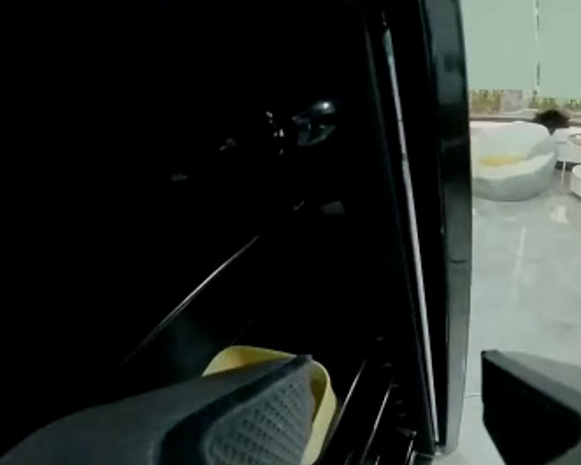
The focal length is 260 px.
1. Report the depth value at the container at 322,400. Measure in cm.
25.4 cm
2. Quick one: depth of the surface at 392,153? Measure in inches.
7.3 in
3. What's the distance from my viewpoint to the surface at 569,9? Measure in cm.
96.4 cm
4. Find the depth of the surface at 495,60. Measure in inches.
67.9 in
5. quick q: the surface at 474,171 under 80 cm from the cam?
no
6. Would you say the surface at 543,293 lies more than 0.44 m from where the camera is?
yes
